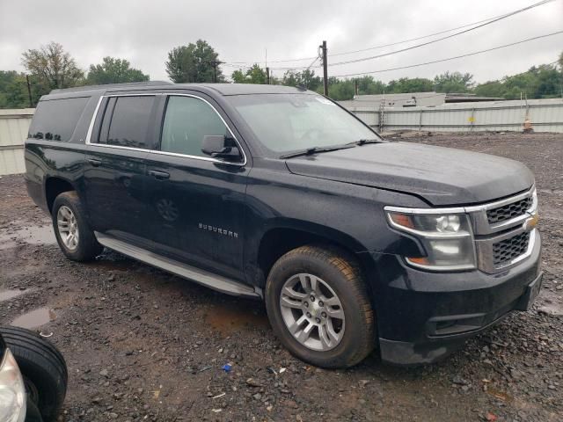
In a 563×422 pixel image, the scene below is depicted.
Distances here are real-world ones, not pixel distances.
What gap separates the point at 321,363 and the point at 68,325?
7.39 feet

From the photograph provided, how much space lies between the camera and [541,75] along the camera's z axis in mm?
68500

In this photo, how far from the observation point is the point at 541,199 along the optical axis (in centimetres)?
744

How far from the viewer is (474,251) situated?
100 inches

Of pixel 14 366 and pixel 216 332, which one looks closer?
pixel 14 366

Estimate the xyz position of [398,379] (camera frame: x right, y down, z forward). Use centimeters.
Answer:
(78, 112, 295)

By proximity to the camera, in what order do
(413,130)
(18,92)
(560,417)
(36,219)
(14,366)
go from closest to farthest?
1. (14,366)
2. (560,417)
3. (36,219)
4. (413,130)
5. (18,92)

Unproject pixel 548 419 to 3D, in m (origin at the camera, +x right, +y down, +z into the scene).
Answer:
(1.51, 1.18, 2.51)

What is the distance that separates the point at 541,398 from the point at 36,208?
28.2 ft

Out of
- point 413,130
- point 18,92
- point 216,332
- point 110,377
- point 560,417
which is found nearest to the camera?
point 560,417

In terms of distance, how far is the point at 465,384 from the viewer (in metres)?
2.85

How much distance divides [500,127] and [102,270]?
2425cm

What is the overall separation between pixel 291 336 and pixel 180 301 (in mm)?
1463

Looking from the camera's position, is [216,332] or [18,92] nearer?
[216,332]

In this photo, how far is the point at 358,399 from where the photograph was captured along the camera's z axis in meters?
2.75

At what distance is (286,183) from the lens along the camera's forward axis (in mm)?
3055

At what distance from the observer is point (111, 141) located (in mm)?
4496

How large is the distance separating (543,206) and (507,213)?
16.4ft

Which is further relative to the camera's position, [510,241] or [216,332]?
[216,332]

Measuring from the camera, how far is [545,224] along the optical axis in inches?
237

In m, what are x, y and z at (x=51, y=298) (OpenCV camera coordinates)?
(-2.29, 0.87, 4.40)

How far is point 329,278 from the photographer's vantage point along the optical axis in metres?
2.82

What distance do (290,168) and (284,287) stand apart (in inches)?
33.2
